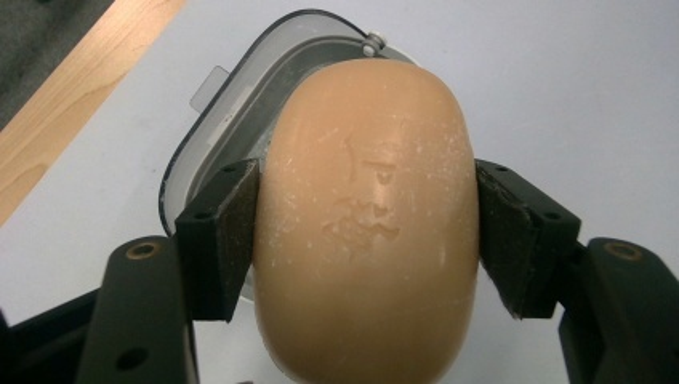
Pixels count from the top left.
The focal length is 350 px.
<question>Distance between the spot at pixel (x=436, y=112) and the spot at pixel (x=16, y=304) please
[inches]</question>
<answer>9.7 inches</answer>
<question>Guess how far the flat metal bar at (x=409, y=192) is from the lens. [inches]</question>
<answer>no flat metal bar in view</answer>
